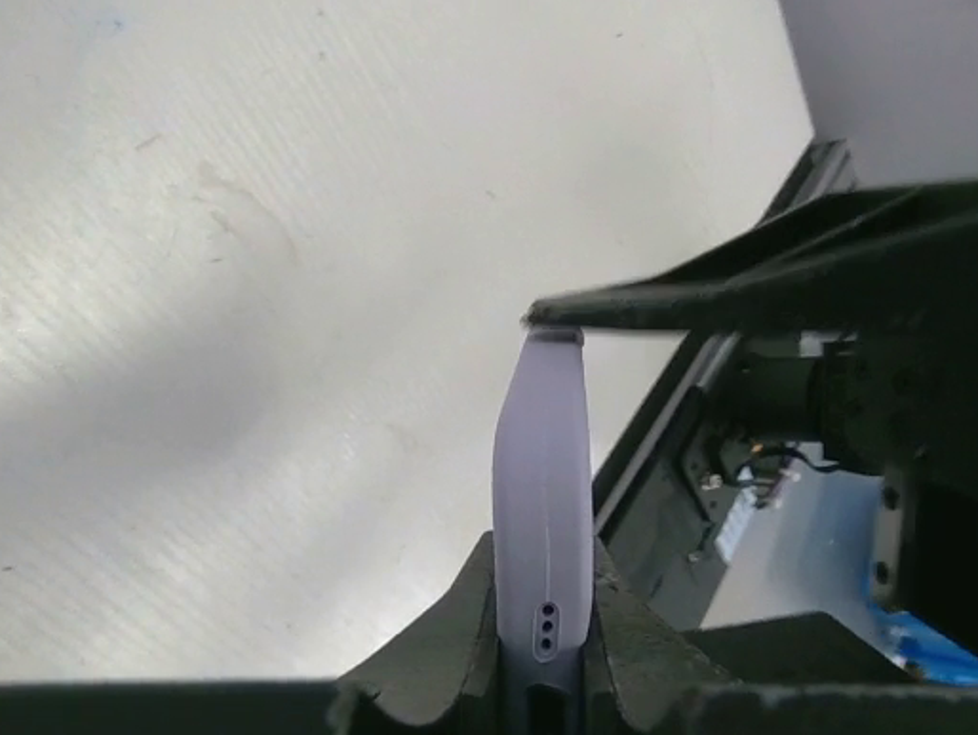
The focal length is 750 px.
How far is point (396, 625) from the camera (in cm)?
34.8
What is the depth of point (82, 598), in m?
0.249
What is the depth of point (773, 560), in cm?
64.1
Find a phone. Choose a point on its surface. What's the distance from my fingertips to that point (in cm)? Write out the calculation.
Where the fingertips would meet: at (545, 549), depth ≈ 14.9 cm
Phone: at (543, 456), depth ≈ 10.0 cm
Ahead = object depth − fingertip depth = 10.0 − 14.9 = -4.9 cm
Right of the fingertips ≈ 0.0 cm
Down from the fingertips ≈ -1.8 cm
Total distance = √(ahead² + right² + down²) = √((-4.9)² + 0.0² + (-1.8)²) = 5.2 cm
